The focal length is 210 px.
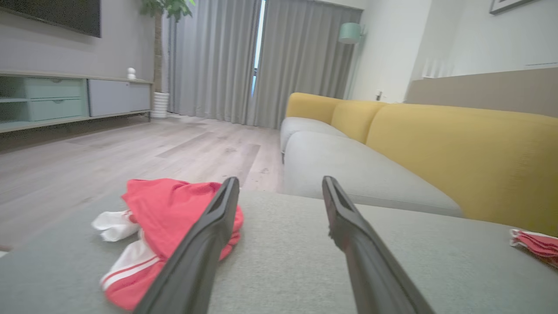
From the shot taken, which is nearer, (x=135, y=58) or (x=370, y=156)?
(x=370, y=156)

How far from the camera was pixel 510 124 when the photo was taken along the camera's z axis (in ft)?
2.159

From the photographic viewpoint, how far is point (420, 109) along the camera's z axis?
115.9 centimetres

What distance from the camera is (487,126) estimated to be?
72.3 centimetres

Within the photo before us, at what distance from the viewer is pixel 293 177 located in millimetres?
893

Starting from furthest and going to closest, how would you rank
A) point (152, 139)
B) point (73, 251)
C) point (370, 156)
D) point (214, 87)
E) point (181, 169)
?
point (214, 87), point (152, 139), point (181, 169), point (370, 156), point (73, 251)

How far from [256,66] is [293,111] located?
1237 millimetres

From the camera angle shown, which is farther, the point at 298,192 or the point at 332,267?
the point at 298,192

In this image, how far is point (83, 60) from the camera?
1942 millimetres

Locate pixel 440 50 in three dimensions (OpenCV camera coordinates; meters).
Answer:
(1.291, -0.934, 1.656)

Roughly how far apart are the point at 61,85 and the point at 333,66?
3.304 m

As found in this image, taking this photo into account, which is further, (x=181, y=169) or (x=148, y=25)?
(x=148, y=25)

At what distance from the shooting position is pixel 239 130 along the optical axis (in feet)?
10.145

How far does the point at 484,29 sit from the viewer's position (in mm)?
1366

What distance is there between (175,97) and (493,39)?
12.656 feet

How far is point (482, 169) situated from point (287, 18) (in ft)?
11.325

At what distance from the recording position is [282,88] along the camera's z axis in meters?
3.522

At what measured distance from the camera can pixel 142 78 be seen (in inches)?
111.61

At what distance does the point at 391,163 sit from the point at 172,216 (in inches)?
40.37

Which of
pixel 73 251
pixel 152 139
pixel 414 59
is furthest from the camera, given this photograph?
pixel 152 139

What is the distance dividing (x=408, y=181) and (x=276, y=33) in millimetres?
3316

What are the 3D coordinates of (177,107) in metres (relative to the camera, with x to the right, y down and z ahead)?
(-1.723, -1.000, 3.583)

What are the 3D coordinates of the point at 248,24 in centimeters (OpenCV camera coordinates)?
(-47.6, -220.4, 324.3)
